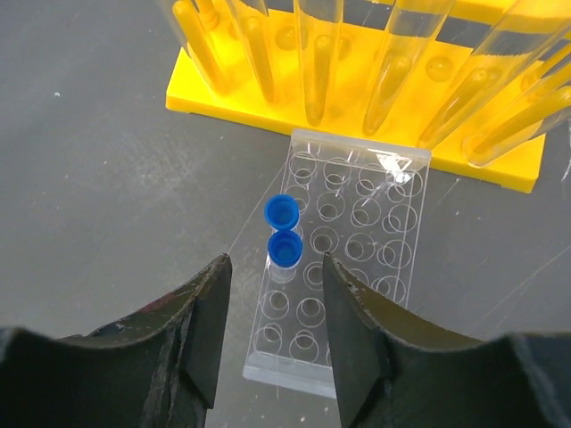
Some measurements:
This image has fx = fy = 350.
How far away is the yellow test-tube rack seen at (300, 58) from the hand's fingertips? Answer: 9.5 centimetres
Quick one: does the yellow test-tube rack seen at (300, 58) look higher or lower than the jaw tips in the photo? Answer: higher
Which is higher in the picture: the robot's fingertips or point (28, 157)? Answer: point (28, 157)
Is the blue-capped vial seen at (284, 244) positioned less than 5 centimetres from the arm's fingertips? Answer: yep
